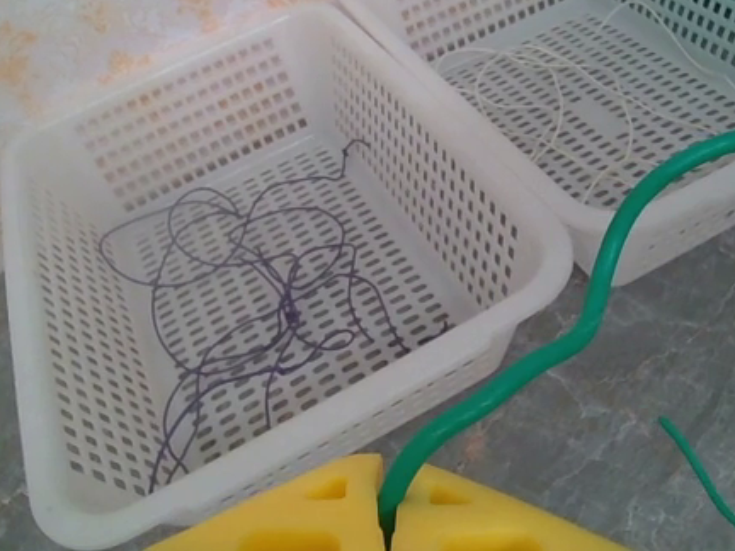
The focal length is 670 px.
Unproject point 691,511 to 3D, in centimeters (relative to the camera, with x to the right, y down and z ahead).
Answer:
(15.5, 11.2, 31.9)

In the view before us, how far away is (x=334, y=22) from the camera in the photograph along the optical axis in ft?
1.57

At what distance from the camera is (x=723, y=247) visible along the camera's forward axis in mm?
406

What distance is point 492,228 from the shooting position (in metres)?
0.36

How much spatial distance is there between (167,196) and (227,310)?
139 mm

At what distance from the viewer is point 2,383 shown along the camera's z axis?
476 mm

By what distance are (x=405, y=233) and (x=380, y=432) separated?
0.493 feet

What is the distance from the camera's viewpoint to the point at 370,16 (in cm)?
47.2

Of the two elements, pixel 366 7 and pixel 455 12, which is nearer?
pixel 366 7

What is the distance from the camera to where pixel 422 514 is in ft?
0.25

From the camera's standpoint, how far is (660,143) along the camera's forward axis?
46.2 centimetres

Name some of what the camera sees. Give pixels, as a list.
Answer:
- purplish cable (254,296)
- thin white cable (560,92)
- green cable (645,203)

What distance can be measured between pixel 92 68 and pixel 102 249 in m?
0.13

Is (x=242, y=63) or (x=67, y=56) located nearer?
(x=67, y=56)

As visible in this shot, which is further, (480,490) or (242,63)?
(242,63)

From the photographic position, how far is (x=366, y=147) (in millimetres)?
497

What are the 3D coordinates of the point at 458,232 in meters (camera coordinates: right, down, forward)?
(0.055, -0.026, 0.400)

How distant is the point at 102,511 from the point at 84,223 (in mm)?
265
